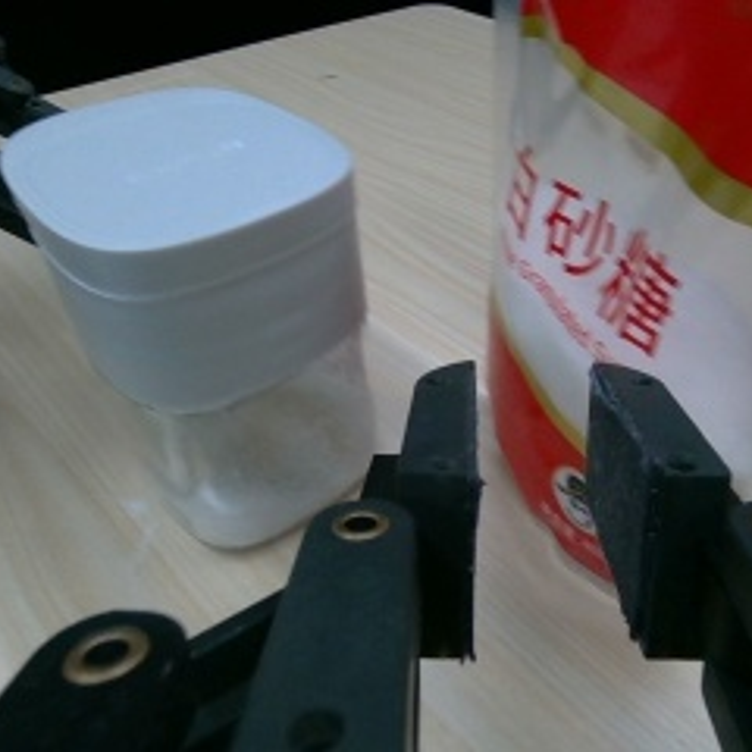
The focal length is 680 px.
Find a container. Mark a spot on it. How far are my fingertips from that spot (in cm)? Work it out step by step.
Where the fingertips would meet: pixel (528, 415), depth ≈ 11.2 cm
Container: pixel (180, 183), depth ≈ 16.5 cm
Ahead = object depth - fingertip depth = 16.5 - 11.2 = 5.3 cm
Right of the fingertips ≈ -8.0 cm
Down from the fingertips ≈ -5.3 cm
Straight-line distance = √(ahead² + right² + down²) = √(5.3² + (-8.0)² + (-5.3)²) = 11.0 cm
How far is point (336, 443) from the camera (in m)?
0.239
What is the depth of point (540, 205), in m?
0.169
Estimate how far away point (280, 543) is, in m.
0.222
